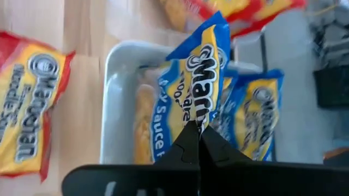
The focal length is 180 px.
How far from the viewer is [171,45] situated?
10.51 inches

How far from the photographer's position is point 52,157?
18.5cm

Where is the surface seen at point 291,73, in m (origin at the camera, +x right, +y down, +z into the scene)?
(0.993, -0.220, 1.480)

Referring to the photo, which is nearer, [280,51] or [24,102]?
[24,102]

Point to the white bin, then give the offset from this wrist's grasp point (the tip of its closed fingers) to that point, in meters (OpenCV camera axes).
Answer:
[117,98], offset (-0.083, -0.020, 0.112)

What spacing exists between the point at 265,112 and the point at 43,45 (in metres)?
0.241

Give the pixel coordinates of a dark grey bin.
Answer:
(333, 88)

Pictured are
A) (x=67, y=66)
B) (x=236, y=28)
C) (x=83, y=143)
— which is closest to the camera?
(x=67, y=66)

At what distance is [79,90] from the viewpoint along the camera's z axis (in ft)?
0.666

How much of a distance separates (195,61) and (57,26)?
0.179 metres

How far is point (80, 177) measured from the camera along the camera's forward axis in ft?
0.116

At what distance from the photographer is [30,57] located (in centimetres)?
15.8

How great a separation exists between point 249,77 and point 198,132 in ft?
0.542

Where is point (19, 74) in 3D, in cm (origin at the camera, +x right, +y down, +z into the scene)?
(-13.8, -2.3, 15.4)

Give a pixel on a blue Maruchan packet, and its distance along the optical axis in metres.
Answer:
[199, 71], 0.110 metres

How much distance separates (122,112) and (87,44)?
94 mm

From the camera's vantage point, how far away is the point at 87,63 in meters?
0.210

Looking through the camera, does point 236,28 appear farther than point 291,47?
No

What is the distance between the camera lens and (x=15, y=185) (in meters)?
0.169

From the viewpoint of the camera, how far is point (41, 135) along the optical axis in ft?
0.517
